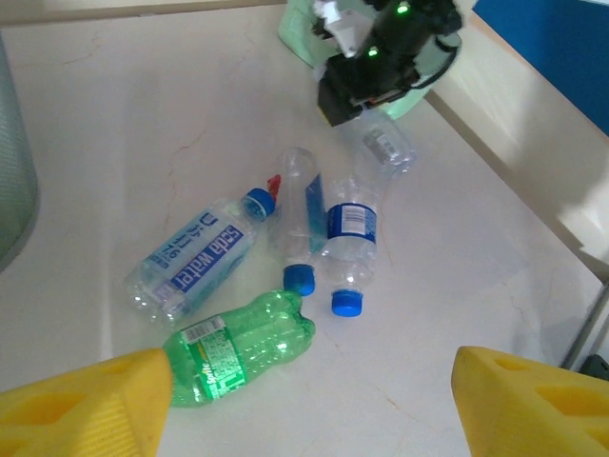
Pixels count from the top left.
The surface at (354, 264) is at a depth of 37.7 cm.
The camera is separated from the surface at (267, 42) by 59.2 cm.
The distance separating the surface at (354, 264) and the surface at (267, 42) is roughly 41.0 cm.
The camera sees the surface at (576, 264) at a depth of 58.2 cm.
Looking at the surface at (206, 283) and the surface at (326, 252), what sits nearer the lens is the surface at (206, 283).
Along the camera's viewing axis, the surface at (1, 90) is 22.8 cm out.
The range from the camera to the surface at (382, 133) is 51.8 cm.
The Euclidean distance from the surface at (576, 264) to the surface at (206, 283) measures 57.8 cm.
